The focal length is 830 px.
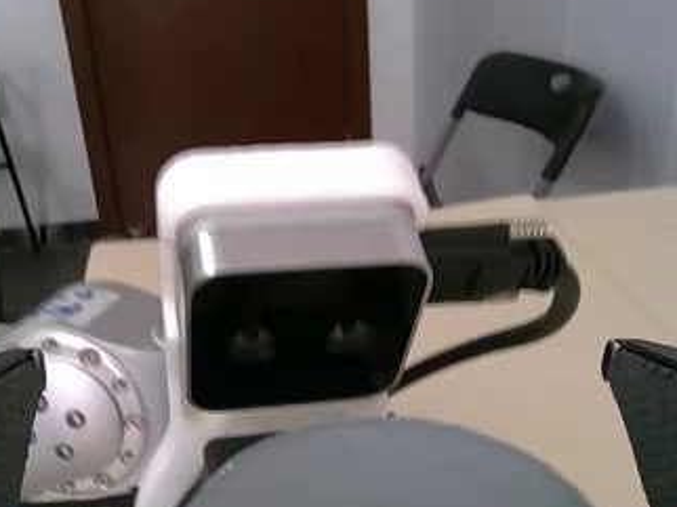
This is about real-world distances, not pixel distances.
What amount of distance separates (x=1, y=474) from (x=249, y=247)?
0.06m

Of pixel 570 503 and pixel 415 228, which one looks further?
pixel 415 228

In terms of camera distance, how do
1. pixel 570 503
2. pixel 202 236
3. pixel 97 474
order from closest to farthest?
pixel 570 503, pixel 202 236, pixel 97 474

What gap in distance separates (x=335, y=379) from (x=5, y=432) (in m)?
0.07

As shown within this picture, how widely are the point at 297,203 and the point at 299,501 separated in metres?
0.06

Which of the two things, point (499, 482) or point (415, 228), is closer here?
point (499, 482)

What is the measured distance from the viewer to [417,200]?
0.14 metres

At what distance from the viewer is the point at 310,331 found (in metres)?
0.14

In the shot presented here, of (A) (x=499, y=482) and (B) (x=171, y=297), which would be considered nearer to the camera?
(A) (x=499, y=482)

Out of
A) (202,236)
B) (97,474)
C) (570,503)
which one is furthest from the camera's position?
(97,474)

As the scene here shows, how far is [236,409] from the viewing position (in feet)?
0.49

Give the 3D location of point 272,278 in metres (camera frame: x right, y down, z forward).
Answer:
(-0.011, 0.004, 0.129)

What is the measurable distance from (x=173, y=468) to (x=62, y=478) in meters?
0.10

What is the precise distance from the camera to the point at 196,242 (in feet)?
0.42

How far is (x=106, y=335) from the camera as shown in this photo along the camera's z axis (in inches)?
9.48

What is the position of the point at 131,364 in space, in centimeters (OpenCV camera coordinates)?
(-6.2, 3.3, 23.9)

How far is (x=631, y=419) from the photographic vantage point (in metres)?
0.10

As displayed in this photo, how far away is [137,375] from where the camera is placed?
0.24 m

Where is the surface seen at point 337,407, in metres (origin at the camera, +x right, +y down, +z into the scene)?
(0.000, 0.029, 0.155)

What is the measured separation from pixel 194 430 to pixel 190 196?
0.157ft

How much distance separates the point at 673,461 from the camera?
0.09 meters

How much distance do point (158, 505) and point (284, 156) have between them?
0.07m

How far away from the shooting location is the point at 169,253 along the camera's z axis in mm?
135
